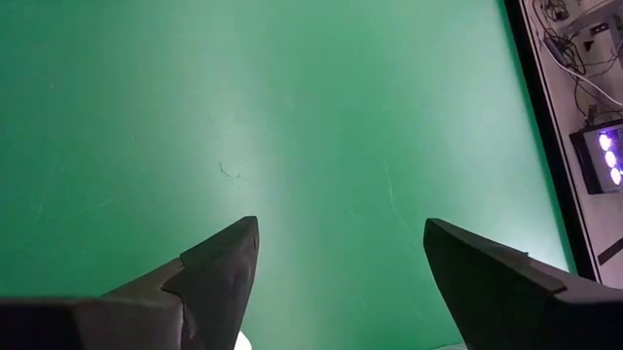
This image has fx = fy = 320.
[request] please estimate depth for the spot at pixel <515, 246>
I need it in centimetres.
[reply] About 39.9 centimetres.
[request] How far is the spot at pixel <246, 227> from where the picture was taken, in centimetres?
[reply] About 9.5 centimetres.
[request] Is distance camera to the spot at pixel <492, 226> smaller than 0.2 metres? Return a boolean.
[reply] False
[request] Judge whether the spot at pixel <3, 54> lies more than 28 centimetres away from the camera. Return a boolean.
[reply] False
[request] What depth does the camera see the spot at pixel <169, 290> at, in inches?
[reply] About 2.3 inches.
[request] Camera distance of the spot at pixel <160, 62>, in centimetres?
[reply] About 23.1 centimetres.
